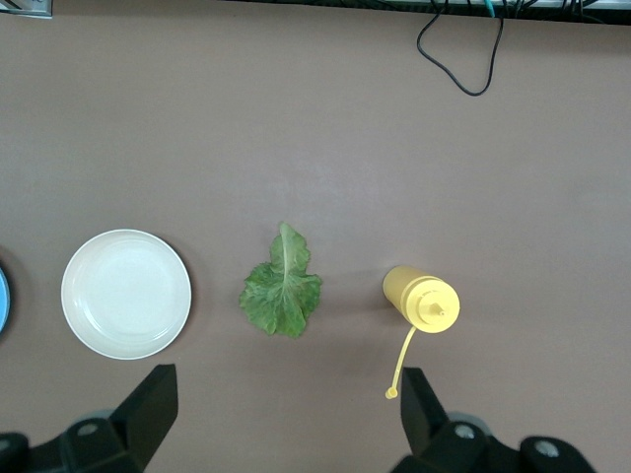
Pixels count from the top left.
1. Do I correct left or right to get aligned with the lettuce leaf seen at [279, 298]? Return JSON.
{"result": "left"}
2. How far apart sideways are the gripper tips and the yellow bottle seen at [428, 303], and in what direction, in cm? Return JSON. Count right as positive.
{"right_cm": 13.6}
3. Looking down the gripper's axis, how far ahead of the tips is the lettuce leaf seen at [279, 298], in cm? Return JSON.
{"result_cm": 41.0}
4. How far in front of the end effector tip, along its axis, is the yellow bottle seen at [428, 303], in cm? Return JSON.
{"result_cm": 25.5}
